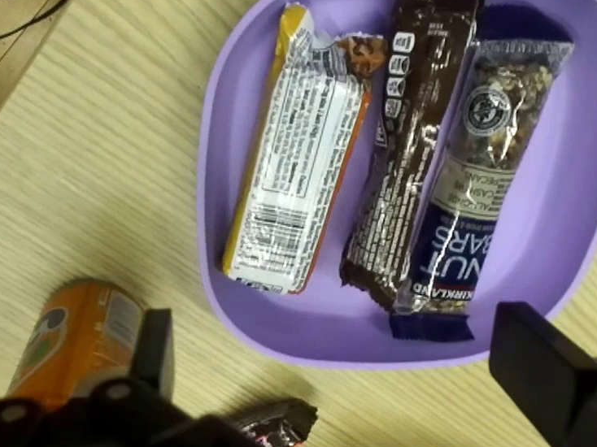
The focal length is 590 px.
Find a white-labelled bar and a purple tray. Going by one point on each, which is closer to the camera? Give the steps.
White-labelled bar: at (293, 171), depth ≈ 25.1 cm
Purple tray: at (559, 187), depth ≈ 28.4 cm
Compare the depths: 25.1 < 28.4
Closer to the camera: white-labelled bar
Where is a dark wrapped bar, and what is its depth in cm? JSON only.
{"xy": [272, 424], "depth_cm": 31.8}
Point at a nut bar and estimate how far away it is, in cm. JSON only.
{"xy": [477, 179], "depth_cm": 25.9}
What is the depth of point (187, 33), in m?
0.253
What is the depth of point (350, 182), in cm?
28.4
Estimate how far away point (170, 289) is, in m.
0.307
